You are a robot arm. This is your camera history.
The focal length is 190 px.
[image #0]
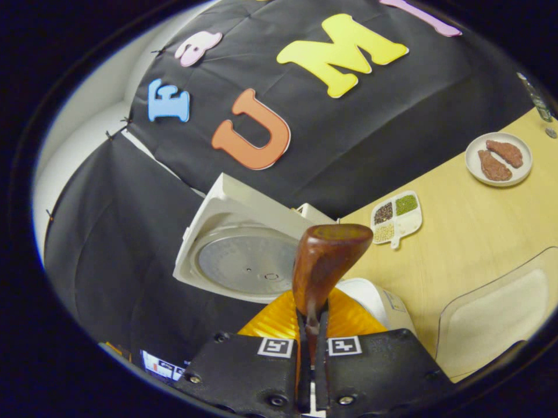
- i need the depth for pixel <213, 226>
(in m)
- 0.184 m
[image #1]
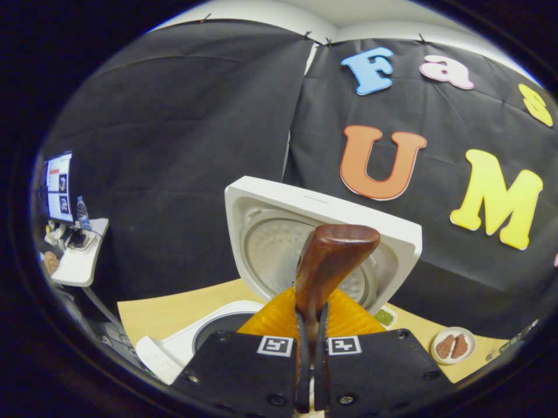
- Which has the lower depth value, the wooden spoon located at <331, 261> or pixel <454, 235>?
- the wooden spoon located at <331, 261>
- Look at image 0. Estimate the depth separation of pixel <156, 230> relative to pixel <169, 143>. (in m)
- 0.137 m
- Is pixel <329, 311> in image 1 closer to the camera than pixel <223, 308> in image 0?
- yes
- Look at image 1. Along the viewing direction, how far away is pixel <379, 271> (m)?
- 0.153 m
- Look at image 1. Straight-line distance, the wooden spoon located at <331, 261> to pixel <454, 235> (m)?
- 0.639 m
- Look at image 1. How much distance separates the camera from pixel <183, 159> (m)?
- 0.834 m
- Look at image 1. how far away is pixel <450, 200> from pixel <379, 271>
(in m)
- 0.540 m
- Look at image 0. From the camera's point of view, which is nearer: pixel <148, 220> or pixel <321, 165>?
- pixel <321, 165>
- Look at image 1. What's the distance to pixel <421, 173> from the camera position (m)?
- 0.491 m
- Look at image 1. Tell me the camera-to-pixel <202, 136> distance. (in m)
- 0.840 m
